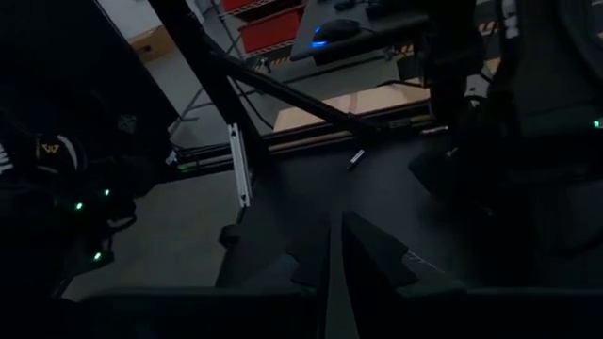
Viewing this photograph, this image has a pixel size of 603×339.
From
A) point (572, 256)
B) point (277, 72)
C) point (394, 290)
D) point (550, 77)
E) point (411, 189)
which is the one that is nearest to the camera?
point (394, 290)

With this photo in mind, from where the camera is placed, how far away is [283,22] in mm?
2388

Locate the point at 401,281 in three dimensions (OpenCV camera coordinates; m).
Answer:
(0.019, 0.022, 0.060)

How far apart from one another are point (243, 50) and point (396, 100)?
2330 mm

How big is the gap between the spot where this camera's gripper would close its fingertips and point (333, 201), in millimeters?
376

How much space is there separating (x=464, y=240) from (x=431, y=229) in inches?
1.58

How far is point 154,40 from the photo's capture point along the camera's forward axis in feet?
13.44

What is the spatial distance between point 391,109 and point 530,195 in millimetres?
360

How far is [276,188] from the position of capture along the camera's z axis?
55.1cm

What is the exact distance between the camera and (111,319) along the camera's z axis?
0.113ft

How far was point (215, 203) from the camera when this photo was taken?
2.015 ft

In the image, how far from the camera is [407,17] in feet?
2.37

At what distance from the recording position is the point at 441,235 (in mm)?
380

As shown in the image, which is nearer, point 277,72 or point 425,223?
point 425,223

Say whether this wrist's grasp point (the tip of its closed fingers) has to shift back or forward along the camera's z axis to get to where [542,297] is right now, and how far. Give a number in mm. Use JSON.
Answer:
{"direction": "back", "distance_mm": 75}

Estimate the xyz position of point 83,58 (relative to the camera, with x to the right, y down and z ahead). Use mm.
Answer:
(-1593, -803, 2185)

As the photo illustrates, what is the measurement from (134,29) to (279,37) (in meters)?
3.19

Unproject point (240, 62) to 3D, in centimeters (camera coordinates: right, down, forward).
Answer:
(-10.1, -17.2, 49.0)

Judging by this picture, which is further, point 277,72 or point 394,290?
point 277,72

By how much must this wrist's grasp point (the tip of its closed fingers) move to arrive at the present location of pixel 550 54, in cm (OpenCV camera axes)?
(14.2, -9.0, 7.7)

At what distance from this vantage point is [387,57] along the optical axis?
2378 millimetres

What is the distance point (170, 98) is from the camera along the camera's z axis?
329.9 cm

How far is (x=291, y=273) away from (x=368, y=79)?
2397 millimetres

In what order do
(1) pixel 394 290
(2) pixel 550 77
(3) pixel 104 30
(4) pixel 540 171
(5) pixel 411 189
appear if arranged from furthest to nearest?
(3) pixel 104 30, (5) pixel 411 189, (4) pixel 540 171, (2) pixel 550 77, (1) pixel 394 290

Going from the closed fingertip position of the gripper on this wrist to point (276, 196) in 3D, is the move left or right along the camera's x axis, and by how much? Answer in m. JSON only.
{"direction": "left", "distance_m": 0.058}

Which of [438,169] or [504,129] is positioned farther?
[438,169]

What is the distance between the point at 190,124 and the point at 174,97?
63.8cm
